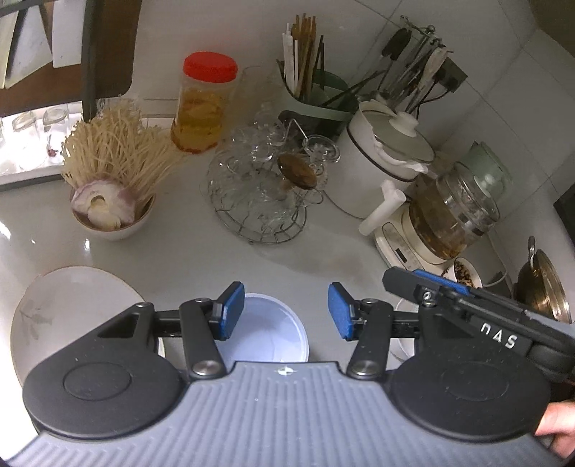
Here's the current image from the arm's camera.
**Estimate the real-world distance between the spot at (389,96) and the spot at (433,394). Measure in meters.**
0.610 m.

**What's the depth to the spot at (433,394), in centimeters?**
4.5 cm.

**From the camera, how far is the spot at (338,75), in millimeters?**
525 mm.

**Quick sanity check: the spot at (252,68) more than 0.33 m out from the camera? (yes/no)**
Yes.

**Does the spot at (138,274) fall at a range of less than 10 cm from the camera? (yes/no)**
No.

